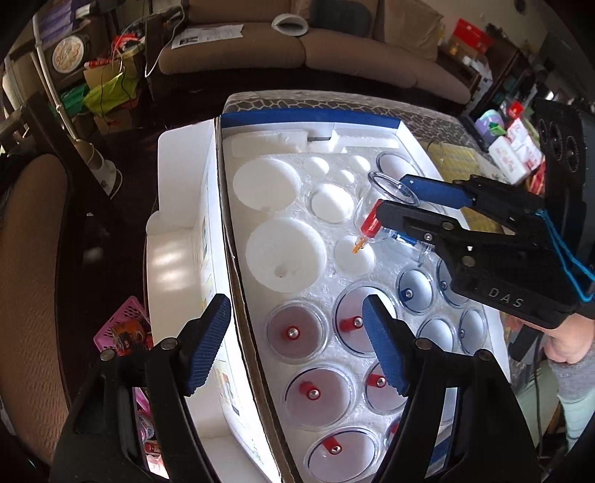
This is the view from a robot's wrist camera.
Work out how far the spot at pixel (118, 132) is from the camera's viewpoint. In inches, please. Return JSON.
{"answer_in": 32.5}

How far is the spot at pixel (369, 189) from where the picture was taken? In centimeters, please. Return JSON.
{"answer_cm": 24.8}

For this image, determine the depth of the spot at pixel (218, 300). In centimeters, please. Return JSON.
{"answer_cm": 10.5}

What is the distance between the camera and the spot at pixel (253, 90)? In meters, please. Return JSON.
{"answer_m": 0.863}

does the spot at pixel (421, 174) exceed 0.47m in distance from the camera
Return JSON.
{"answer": false}

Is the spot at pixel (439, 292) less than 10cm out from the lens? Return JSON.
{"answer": false}

